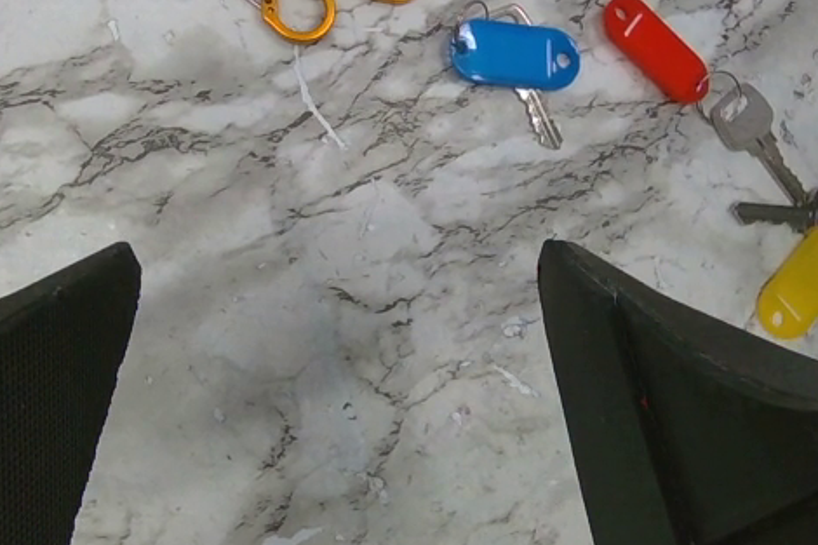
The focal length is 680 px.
The longest visible dimension of the red-tagged key at (637, 32) is 4.8cm.
The true width of the glossy blue-tagged key at (507, 54) is 2.2cm.
The photo places the red-tagged key at (637, 32) at a depth of 24.4cm.
The glossy blue-tagged key at (507, 54) sits 23.2cm from the camera.
